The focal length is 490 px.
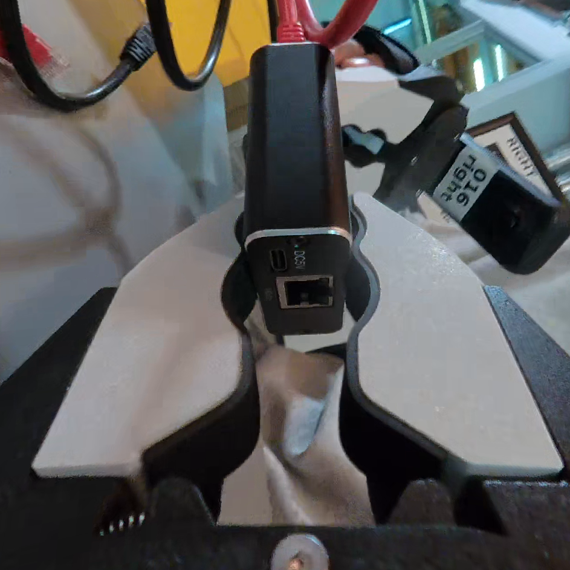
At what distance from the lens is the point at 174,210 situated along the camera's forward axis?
25.2 centimetres

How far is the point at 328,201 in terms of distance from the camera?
9.5 centimetres

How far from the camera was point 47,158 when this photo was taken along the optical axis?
6.25 inches

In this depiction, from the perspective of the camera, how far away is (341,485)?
29.0 centimetres

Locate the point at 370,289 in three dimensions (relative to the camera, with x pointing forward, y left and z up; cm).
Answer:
(9.5, -1.7, 0.0)

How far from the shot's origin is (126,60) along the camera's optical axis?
213 millimetres

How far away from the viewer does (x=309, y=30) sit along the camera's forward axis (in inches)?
5.47

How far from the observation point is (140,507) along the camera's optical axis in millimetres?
70

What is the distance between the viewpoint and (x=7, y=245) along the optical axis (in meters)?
0.13

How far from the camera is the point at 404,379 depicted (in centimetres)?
7.6

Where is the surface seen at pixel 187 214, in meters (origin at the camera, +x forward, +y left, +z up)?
(0.268, 0.053, 0.041)

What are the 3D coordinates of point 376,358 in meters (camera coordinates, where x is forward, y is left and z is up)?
(0.080, -0.015, -0.011)
